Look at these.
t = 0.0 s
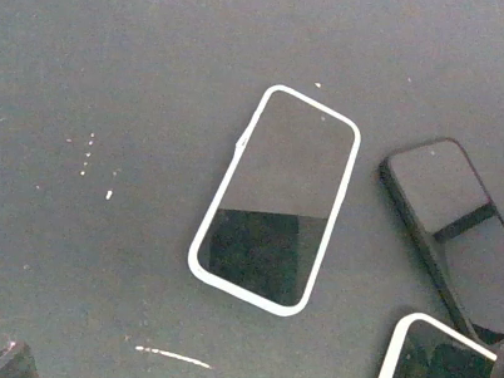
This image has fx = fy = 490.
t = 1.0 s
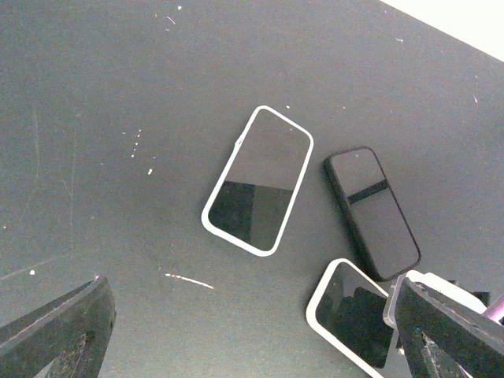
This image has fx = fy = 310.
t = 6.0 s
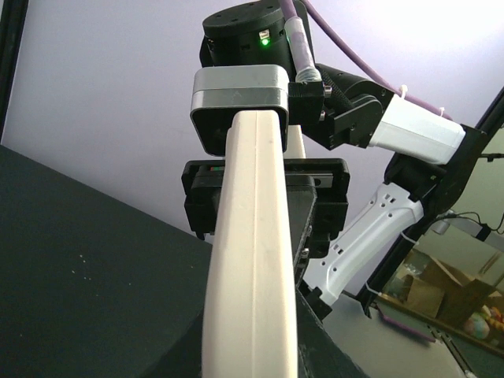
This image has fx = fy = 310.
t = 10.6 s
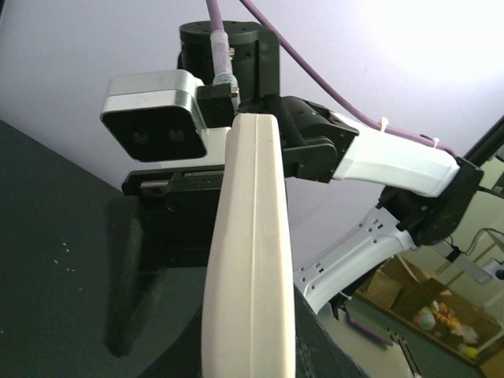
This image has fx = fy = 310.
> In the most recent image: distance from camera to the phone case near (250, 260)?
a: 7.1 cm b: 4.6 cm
a
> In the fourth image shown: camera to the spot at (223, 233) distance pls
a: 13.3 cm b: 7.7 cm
b
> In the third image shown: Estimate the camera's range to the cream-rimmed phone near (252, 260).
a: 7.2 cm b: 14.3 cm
a
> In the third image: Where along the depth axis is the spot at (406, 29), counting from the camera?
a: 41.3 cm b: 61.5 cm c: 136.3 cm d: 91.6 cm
b
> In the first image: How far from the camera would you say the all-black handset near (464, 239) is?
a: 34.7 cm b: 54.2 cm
a
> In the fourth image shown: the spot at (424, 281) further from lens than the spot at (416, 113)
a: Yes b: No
a
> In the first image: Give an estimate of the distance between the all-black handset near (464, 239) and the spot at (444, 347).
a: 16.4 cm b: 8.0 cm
b
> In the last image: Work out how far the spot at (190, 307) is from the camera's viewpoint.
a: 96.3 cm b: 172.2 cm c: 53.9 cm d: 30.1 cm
c
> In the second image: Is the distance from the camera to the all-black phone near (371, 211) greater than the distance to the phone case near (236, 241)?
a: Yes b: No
a
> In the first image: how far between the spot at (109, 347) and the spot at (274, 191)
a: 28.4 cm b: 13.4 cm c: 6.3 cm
b
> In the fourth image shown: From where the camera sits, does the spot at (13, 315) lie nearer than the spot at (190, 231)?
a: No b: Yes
a
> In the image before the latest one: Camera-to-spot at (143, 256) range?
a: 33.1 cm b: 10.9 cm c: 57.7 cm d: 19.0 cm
c
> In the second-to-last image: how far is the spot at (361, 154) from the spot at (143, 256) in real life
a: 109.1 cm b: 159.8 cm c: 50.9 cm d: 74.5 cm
c
